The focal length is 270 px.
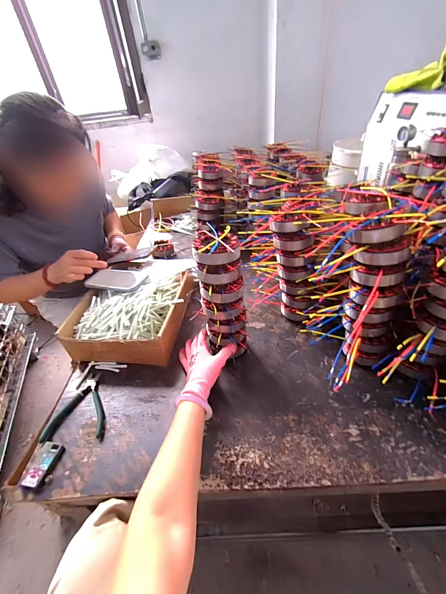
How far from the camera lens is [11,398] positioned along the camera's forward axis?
3.490 ft

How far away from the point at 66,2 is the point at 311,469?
239.3 centimetres

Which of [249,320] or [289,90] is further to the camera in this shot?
[289,90]

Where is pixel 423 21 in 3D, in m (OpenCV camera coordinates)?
(1.092, -1.499, 1.444)

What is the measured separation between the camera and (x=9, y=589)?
75.6 centimetres

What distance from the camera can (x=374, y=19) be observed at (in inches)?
60.96

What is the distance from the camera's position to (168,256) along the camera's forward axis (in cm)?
100.0

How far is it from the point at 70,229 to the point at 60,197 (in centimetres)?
10.1

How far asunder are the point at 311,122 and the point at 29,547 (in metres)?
2.049

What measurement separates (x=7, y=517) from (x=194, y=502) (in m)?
0.982

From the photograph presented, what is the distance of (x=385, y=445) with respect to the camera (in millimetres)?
441

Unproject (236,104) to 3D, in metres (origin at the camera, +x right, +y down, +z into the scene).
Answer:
(0.082, -1.205, 1.664)

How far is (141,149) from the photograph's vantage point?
1467 millimetres

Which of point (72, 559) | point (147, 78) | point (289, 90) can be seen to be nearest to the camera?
point (72, 559)

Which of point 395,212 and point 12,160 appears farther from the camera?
point 12,160

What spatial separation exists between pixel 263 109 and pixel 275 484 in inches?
74.01

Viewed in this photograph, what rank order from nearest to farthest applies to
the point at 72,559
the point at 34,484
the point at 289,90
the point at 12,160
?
the point at 72,559
the point at 34,484
the point at 12,160
the point at 289,90

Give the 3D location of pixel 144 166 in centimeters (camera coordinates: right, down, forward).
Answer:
(-43.1, -71.7, 146.1)

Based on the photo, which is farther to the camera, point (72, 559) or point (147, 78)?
point (147, 78)

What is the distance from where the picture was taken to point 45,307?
0.942 m

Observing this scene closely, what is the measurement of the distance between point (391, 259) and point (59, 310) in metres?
1.005

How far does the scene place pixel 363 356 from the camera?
1.802 ft

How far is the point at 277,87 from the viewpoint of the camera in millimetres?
1315
